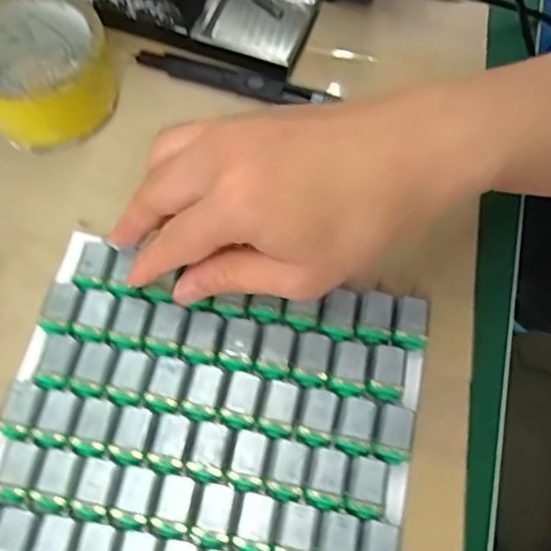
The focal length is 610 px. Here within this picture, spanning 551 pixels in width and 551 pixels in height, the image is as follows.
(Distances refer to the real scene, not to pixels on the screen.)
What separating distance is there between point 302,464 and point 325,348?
0.194 feet

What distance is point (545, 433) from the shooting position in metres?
0.465

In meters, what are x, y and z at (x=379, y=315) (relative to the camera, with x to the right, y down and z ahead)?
(0.055, 0.021, 0.330)

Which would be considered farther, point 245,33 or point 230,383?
point 245,33

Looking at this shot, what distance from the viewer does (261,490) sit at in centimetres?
29.8

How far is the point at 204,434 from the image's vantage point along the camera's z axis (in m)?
0.305

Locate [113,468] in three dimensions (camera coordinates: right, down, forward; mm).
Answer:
(-78, 93, 300)

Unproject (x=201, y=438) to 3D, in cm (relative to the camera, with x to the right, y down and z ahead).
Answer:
(-3.6, 8.0, 30.5)

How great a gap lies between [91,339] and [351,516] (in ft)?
0.511

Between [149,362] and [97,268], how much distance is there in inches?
2.38

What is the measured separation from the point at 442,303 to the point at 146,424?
6.77 inches

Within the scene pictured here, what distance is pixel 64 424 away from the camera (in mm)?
305

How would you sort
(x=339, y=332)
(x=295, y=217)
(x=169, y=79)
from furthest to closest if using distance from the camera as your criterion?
(x=169, y=79)
(x=339, y=332)
(x=295, y=217)

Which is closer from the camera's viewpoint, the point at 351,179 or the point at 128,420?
the point at 351,179

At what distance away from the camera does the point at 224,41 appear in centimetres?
41.1

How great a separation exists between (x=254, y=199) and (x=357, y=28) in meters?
0.233

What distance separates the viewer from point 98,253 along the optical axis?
0.338 metres

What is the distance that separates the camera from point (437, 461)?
324 millimetres

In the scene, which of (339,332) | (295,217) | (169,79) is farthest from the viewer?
(169,79)

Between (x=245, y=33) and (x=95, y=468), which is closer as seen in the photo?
(x=95, y=468)

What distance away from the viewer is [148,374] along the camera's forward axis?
316 millimetres

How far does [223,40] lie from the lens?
41.1cm

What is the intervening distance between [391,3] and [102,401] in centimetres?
32.4
